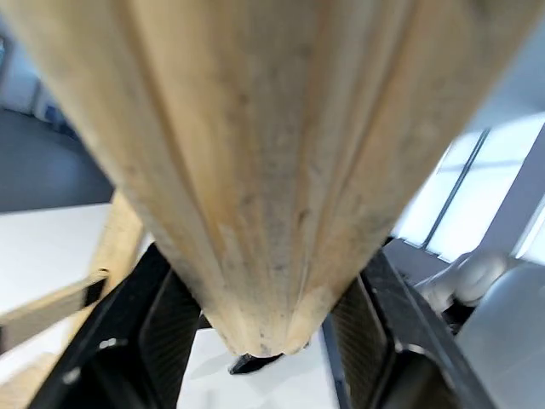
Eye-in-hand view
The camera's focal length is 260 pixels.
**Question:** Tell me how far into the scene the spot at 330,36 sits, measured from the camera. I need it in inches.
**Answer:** 1.2 inches

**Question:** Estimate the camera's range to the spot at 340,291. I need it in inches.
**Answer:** 2.6 inches

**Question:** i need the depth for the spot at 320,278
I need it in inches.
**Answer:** 2.4 inches

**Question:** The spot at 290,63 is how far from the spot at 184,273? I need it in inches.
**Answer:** 2.0 inches

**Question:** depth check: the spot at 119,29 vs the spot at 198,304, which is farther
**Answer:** The spot at 198,304

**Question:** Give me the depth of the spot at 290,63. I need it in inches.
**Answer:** 1.2 inches

